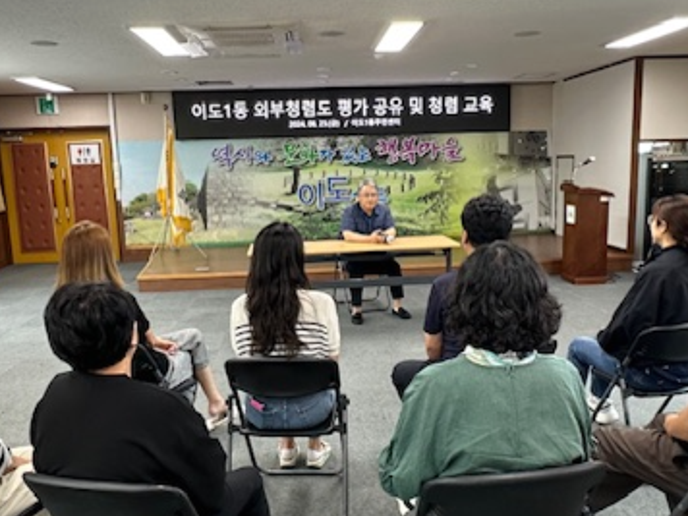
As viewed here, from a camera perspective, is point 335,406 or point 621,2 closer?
point 335,406

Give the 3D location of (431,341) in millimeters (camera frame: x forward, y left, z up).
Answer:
(2362, -363, -343)

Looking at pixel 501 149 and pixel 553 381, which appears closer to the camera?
pixel 553 381

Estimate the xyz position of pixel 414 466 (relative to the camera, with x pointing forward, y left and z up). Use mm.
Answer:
(1353, -167, -493)

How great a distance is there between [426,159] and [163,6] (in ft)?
17.6

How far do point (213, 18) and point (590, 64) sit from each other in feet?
16.3

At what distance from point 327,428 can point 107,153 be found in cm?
767

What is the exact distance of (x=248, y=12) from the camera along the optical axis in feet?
14.0

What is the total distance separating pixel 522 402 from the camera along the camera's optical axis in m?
1.31

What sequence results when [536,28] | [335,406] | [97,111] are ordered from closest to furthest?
[335,406] → [536,28] → [97,111]

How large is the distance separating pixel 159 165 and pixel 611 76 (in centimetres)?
634

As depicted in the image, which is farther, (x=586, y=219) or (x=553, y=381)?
(x=586, y=219)

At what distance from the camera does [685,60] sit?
663cm

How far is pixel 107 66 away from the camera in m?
6.33

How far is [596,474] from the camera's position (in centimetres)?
126

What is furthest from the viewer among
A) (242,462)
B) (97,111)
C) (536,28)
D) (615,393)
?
(97,111)

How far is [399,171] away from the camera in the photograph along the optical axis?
8.80 meters

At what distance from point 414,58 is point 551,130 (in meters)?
3.44

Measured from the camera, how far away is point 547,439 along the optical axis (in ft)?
4.33

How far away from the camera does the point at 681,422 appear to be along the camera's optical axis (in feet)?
5.18

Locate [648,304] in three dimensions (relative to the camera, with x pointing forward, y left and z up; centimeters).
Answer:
(238, -127, -19)

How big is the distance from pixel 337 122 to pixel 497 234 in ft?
21.0

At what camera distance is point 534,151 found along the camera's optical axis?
8.89 meters
